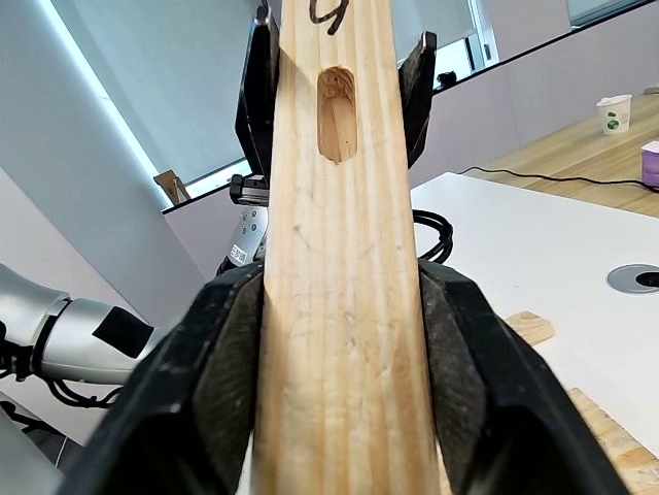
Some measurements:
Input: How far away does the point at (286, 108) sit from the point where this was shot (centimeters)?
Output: approx. 10.1 cm
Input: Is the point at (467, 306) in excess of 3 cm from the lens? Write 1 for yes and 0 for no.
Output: 1
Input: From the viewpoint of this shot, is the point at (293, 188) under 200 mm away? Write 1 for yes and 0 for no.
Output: 1
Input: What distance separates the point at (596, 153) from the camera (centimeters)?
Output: approx. 76.9 cm
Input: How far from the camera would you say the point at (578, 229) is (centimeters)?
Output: approx. 51.0 cm
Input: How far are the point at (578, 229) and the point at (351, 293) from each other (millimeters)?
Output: approx. 585 mm
